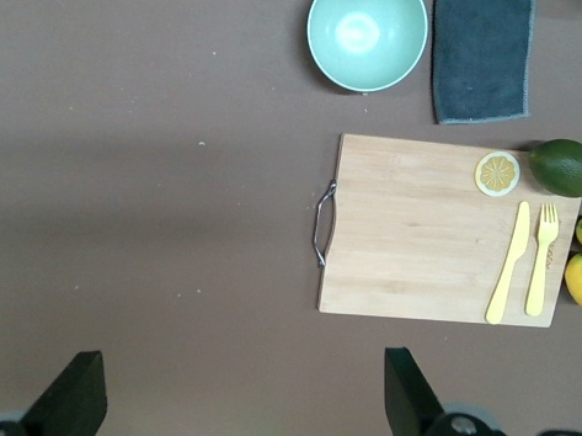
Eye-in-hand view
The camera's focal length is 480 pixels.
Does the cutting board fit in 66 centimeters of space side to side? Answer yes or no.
Yes
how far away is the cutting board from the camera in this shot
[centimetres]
61.8 centimeters
